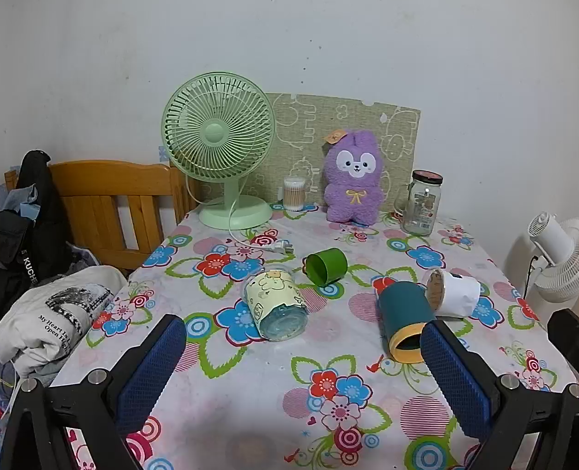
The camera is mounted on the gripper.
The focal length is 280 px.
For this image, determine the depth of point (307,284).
43.7 cm
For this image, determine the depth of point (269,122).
49.3 cm
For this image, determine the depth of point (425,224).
58.7 cm
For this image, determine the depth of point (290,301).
31.2 cm
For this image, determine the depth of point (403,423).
22.3 cm
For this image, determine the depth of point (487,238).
74.2 cm
